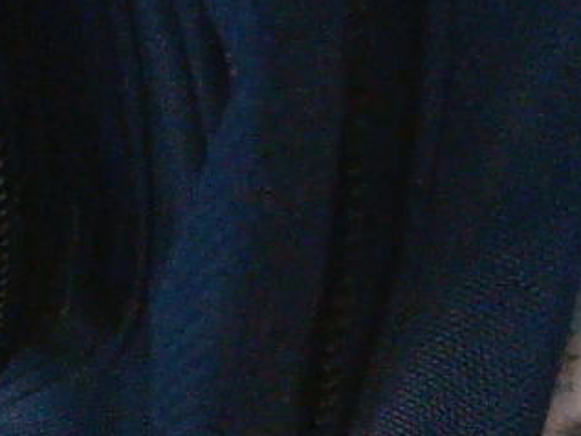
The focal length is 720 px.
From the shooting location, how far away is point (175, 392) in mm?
76

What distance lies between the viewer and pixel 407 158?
0.078 m

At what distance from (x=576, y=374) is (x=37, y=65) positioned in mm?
84

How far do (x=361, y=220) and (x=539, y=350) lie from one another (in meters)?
0.026

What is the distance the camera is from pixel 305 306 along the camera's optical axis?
76 mm

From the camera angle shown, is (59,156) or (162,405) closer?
(162,405)

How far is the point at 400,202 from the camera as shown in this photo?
0.078 metres

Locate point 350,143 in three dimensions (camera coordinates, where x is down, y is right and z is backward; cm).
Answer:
(-0.7, 0.6, -7.5)

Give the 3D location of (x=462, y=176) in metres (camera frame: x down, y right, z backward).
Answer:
(-0.004, 0.018, -0.079)

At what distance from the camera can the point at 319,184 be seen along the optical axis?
0.243 feet

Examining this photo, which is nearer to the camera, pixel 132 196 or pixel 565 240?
pixel 565 240

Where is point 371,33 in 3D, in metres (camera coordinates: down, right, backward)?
(-0.018, 0.008, -0.074)

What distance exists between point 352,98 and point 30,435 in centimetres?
8.7

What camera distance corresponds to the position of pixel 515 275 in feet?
0.263

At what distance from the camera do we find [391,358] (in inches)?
3.21

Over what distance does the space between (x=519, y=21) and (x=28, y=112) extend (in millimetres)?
67

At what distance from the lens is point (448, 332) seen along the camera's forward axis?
3.18 inches

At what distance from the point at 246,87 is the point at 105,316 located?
5.4 centimetres

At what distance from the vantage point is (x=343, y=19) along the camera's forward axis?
73 mm
